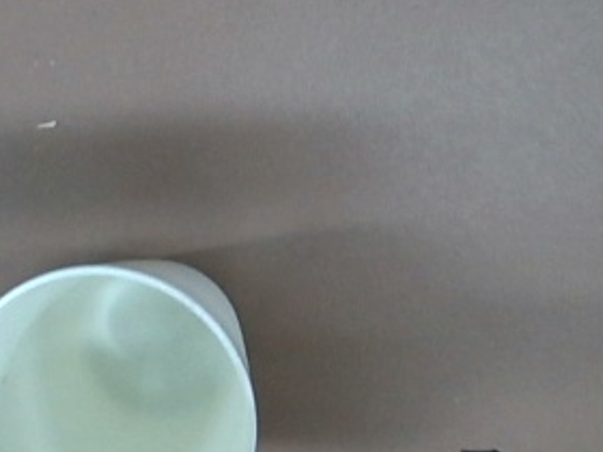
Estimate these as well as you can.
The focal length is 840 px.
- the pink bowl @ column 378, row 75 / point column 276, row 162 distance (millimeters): not in this picture
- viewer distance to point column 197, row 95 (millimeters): 272
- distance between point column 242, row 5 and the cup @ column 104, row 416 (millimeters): 139
